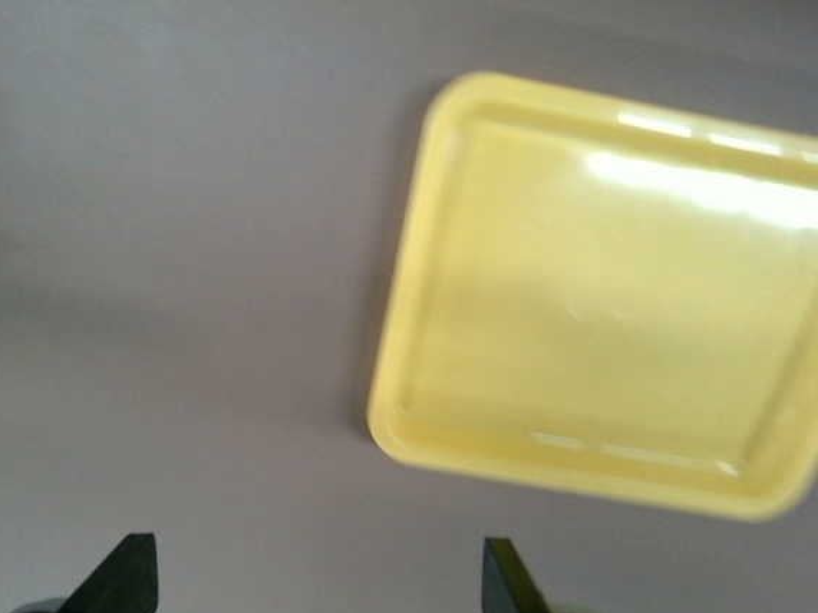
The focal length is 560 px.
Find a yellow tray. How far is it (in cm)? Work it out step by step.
Location: (603, 333)
Edge pixels: (580, 491), (657, 108)
Size in pixels = √((657 - 580)² + (491 - 108)²) = 391 px
Actual size ≈ 26.7 cm
Depth = focal length · actual size / size in pixels = 560 · 26.7 / 391 = 38.2 cm
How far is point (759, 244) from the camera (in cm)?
38.3
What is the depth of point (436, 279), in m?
0.392
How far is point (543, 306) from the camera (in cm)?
39.8
